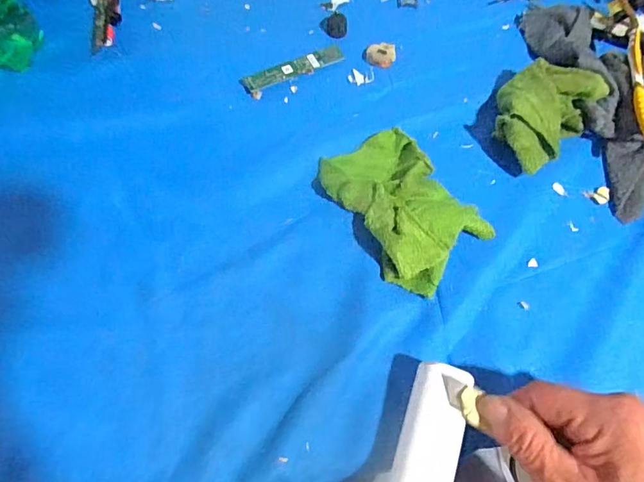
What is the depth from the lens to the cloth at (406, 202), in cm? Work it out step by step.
Opposite edges: (319, 159), (437, 289)
Actual span parallel to the image plane: about 13.3 cm
Apparent span = sqrt((437 - 319)^2 + (289 - 159)^2) = 176 px
Focal length: about 470 px
Depth = focal length * actual span / apparent span = 470 * 13.3 / 176 = 35.5 cm
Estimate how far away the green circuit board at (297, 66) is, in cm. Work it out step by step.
Opposite edges: (243, 87), (341, 51)
Actual span parallel to the image plane: about 9.4 cm
Apparent span = sqrt((341 - 243)^2 + (87 - 51)^2) = 104 px
Depth = focal length * actual span / apparent span = 470 * 9.4 / 104 = 42.5 cm
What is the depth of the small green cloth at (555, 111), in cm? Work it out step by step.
Opposite edges: (511, 151), (598, 73)
Actual span parallel to the image plane: about 9.8 cm
Apparent span = sqrt((598 - 511)^2 + (151 - 73)^2) = 117 px
Depth = focal length * actual span / apparent span = 470 * 9.8 / 117 = 39.4 cm
